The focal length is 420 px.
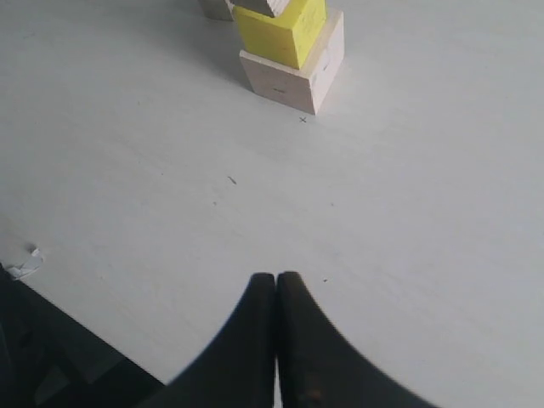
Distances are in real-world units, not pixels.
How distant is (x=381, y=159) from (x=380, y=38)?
148mm

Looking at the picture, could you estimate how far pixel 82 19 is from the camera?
1.941 feet

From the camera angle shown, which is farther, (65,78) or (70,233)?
(65,78)

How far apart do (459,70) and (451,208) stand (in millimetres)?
155

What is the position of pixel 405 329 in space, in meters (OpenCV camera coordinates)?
(0.128, 0.134, 0.399)

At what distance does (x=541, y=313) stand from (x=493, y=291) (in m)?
0.04

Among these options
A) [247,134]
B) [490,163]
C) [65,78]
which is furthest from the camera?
[65,78]

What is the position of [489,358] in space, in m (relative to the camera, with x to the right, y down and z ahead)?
(0.196, 0.152, 0.379)

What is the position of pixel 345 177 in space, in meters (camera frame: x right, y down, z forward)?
(0.082, -0.012, 0.452)

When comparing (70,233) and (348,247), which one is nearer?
(348,247)

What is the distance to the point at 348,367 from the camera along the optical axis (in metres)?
0.07

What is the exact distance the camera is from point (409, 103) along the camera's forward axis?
1.511ft

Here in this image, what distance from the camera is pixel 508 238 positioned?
40.3cm

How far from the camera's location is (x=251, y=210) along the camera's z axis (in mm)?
464

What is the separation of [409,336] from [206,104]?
33.9cm

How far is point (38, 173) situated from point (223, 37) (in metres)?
0.29

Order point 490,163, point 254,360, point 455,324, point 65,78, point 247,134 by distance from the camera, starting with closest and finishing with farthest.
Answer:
point 254,360 → point 455,324 → point 490,163 → point 247,134 → point 65,78

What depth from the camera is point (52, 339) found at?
1.843 ft

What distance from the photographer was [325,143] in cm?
46.7

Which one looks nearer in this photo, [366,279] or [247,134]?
[366,279]

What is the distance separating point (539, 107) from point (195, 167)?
0.37 metres

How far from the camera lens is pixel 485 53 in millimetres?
459

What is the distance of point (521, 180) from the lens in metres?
0.41
